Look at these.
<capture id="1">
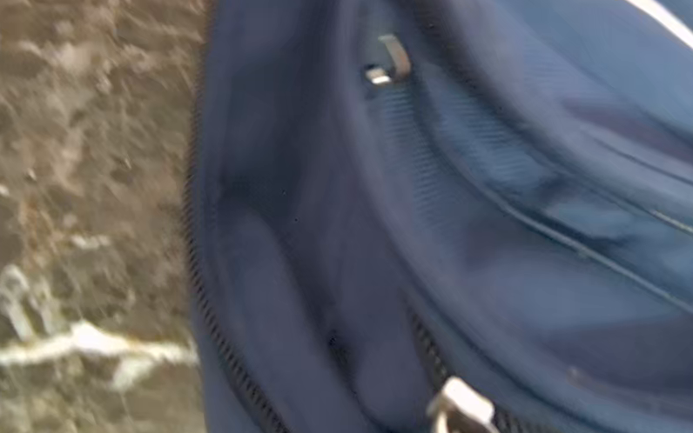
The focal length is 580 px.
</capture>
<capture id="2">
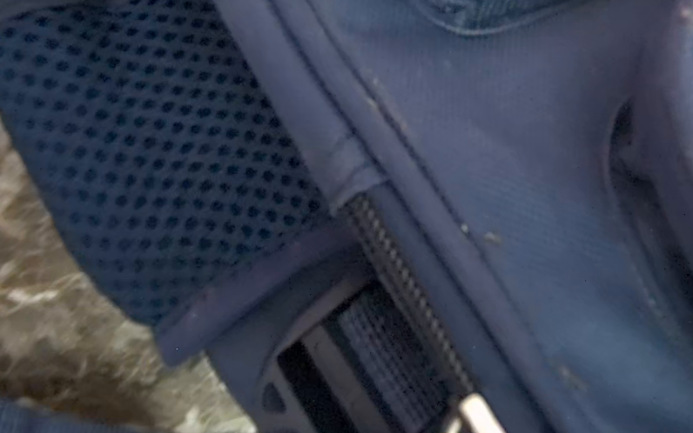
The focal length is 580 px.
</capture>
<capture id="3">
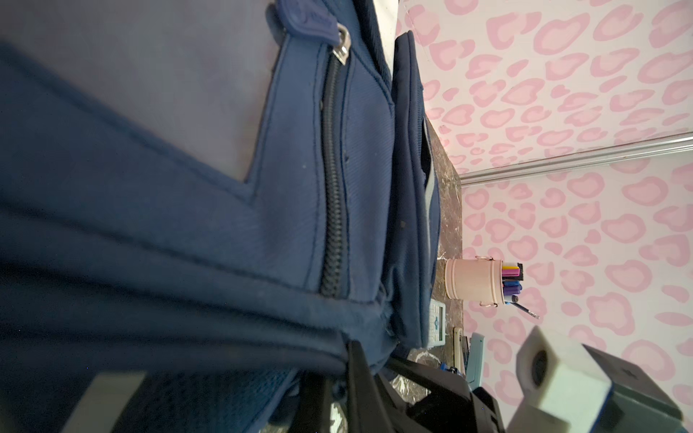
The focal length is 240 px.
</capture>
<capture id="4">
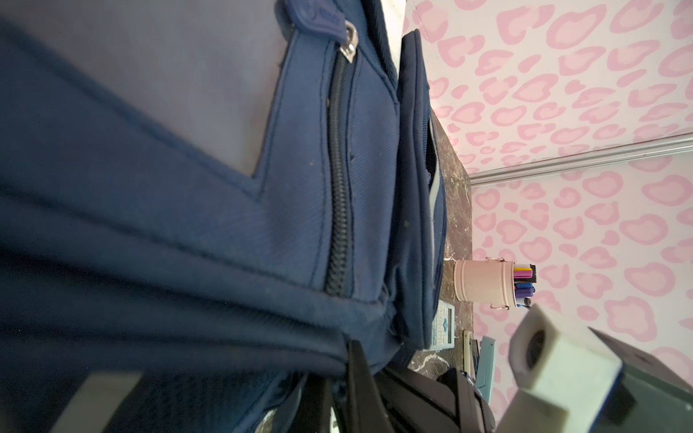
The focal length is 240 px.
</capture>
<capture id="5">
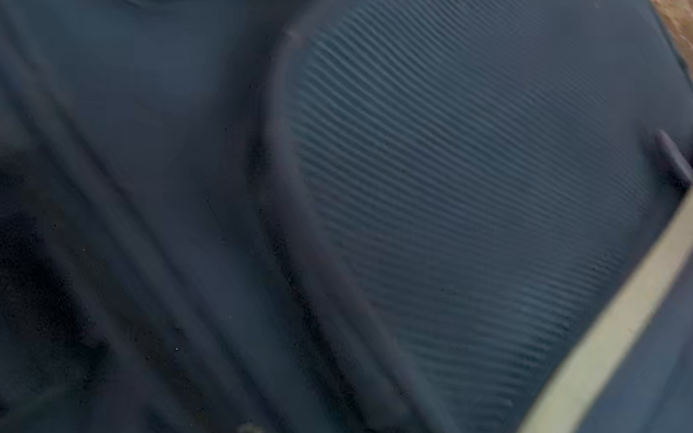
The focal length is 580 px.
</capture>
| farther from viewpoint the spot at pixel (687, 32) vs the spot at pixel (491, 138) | spot at pixel (687, 32) |
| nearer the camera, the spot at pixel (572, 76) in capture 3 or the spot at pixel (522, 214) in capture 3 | spot at pixel (572, 76) in capture 3 |
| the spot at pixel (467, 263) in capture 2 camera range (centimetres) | 7.7 |
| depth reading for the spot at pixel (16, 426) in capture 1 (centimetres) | 20.2 |
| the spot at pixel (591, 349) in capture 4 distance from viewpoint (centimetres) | 9.1 |
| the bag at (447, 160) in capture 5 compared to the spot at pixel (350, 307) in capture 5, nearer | spot at pixel (350, 307) in capture 5 |
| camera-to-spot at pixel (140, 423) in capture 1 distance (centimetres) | 20.8 |
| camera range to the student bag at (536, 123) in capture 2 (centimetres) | 8.6 |
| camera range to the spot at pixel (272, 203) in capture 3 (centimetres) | 6.5 |
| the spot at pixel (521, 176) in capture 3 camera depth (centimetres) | 77.3 |
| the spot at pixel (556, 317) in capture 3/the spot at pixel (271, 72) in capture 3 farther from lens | spot at pixel (556, 317) in capture 3 |
